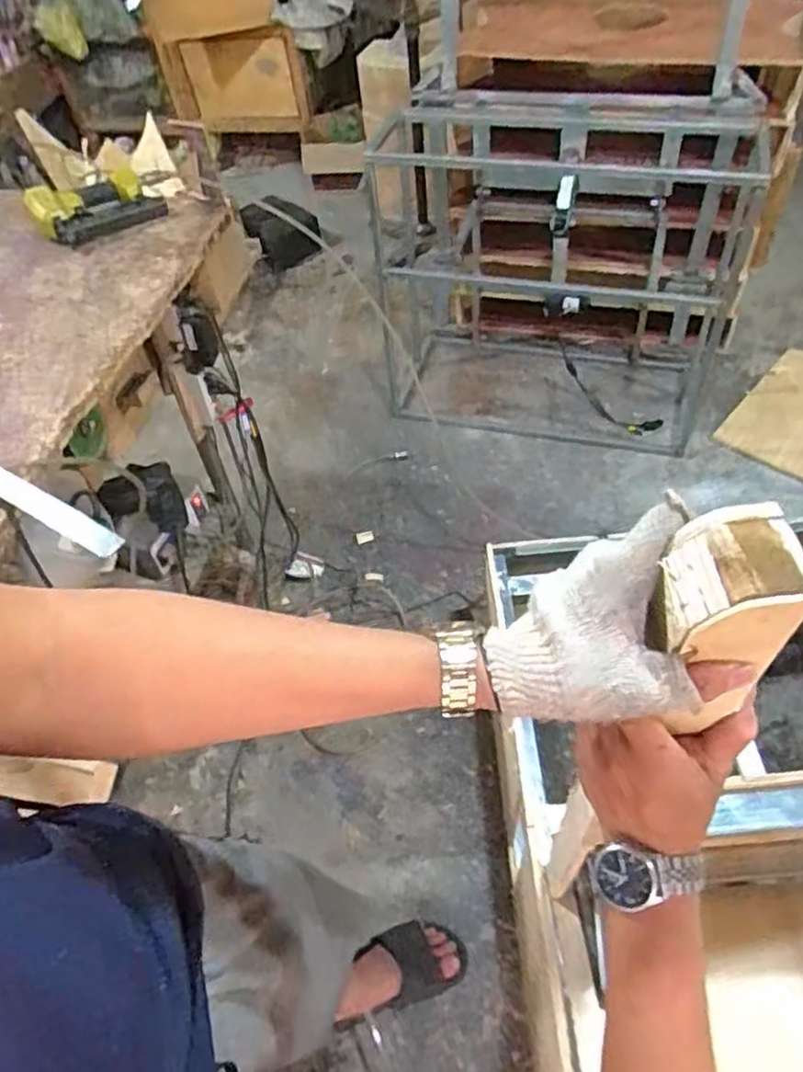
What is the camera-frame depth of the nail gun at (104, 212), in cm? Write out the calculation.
Edge pixels: (37, 225), (164, 198)
Physical size parallel to the image plane ≈ 22.7 cm
Size in pixels = √((164 - 37)² + (225 - 198)²) = 130 px
Focal length ≈ 710 px
Distance = focal length · physical size / size in pixels = 710 · 22.7 / 130 = 124.0 cm
